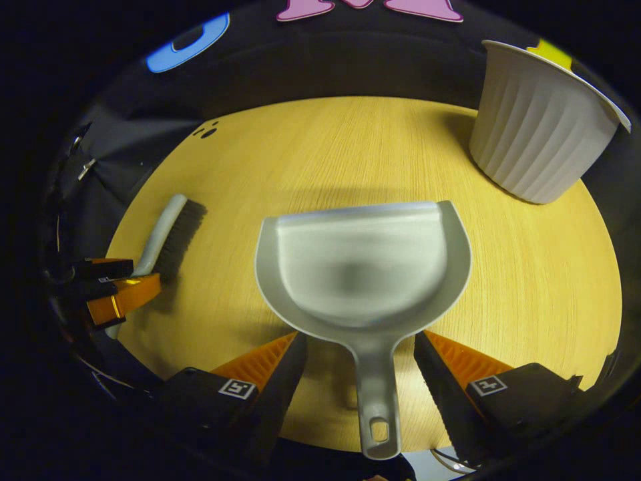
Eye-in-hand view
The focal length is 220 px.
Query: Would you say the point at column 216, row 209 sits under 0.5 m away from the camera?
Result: Yes
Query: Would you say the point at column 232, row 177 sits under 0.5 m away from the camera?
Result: Yes
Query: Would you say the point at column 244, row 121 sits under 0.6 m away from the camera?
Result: Yes
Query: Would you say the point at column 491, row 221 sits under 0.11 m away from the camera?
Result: No
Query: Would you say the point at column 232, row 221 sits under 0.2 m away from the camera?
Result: No
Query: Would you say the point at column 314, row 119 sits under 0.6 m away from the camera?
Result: Yes
